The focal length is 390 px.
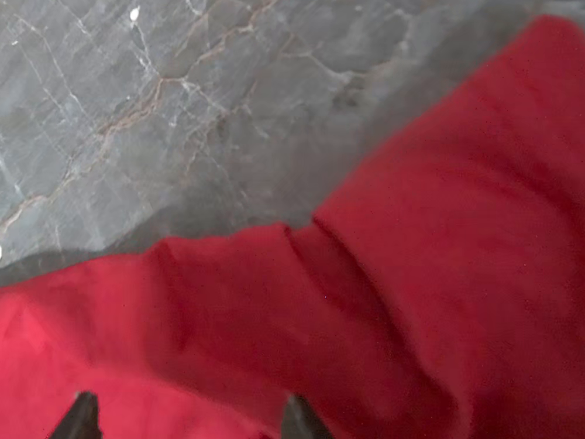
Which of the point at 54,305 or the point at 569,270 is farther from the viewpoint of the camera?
the point at 54,305

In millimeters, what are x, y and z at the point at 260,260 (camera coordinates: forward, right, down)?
(114, -10, 11)

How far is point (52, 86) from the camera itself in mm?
132

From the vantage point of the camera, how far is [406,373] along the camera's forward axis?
0.106 m

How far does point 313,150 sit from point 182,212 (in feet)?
0.150

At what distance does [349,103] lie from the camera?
11.6 cm

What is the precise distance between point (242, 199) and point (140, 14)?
0.234ft

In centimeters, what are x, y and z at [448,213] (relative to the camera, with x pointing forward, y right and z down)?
(10.2, 3.4, -0.2)

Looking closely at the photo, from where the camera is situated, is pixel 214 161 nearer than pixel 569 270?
No

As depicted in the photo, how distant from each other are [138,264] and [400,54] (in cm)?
9.5

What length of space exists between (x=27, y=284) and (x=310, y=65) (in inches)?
4.77

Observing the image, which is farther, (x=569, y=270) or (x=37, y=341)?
(x=37, y=341)

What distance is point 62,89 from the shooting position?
0.132 meters

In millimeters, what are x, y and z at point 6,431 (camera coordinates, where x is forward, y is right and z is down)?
(139, -112, 79)

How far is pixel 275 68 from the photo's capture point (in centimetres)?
11.8

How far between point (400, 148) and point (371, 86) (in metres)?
0.019

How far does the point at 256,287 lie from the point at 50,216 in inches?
3.42

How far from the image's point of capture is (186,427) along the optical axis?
11.8 cm

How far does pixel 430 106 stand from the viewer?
112 mm

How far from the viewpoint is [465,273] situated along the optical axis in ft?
0.333

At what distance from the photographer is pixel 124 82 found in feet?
0.416
